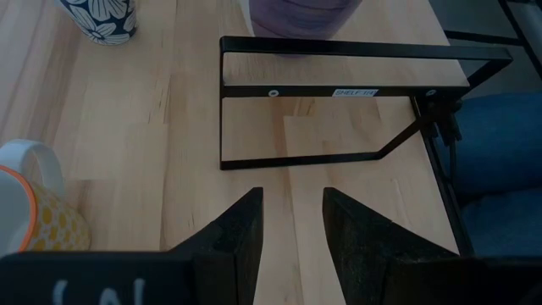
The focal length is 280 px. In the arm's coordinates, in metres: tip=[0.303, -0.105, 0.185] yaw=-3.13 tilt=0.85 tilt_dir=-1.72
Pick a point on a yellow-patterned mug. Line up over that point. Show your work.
Yellow-patterned mug: at (42, 225)
Going straight down, the gripper lands at: (249, 262)
Gap right in the image ≈ -0.142 m
Gap up in the image ≈ 0.007 m
Image right, in the arm's axes = (cos(yaw), sin(yaw)) = (cos(-3.13), sin(-3.13)) = (-1.000, -0.012)
Image up, in the arm's axes = (-sin(yaw), cos(yaw)) = (0.012, -1.000)
Move = gap right × image right + gap up × image up = -0.142 × (-1.000, -0.012) + 0.007 × (0.012, -1.000) = (0.142, -0.005) m
Target = tip + move = (0.303, -0.105) + (0.142, -0.005) = (0.445, -0.110) m
Length of the move = √(0.142² + (-0.005)²) = 0.142 m
Lined up already (within 0.02 m)? 0.142 ≥ 0.02, so no
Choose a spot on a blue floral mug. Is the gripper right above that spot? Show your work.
Blue floral mug: at (104, 17)
Going straight down, the gripper lands at: (249, 262)
Gap right in the image ≈ -0.179 m
Gap up in the image ≈ 0.241 m
Image right, in the arm's axes = (cos(yaw), sin(yaw)) = (cos(-3.13), sin(-3.13)) = (-1.000, -0.012)
Image up, in the arm's axes = (-sin(yaw), cos(yaw)) = (0.012, -1.000)
Move = gap right × image right + gap up × image up = -0.179 × (-1.000, -0.012) + 0.241 × (0.012, -1.000) = (0.182, -0.239) m
Target = tip + move = (0.303, -0.105) + (0.182, -0.239) = (0.485, -0.344) m
Length of the move = √(0.182² + (-0.239)²) = 0.300 m
Lined up (within 0.02 m)? 0.300 ≥ 0.02, so no
